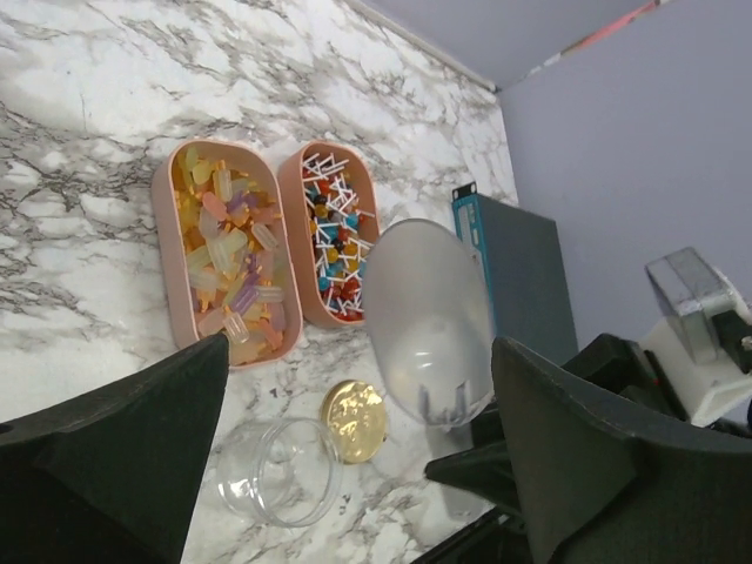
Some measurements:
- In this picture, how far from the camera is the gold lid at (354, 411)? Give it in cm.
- around 47.7cm
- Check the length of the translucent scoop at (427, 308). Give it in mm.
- around 111mm
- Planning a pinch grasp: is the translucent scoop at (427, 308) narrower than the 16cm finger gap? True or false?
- true
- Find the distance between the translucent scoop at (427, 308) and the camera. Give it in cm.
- around 24.0cm
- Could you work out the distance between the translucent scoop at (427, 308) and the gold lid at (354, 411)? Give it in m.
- around 0.269m
